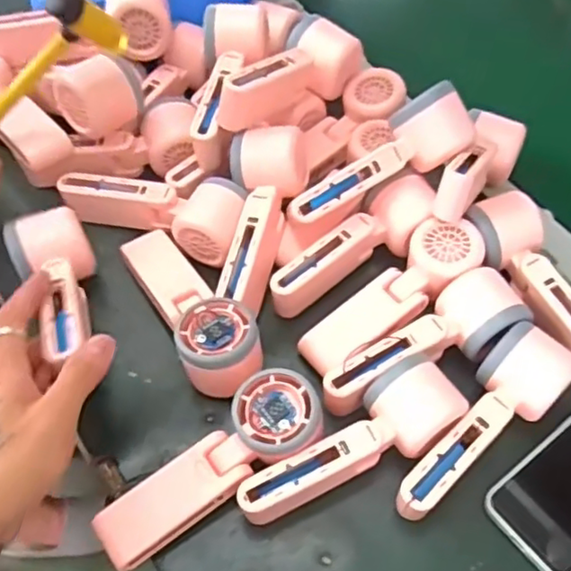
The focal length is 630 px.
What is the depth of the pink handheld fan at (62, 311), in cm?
47.1
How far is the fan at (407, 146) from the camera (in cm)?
51.8
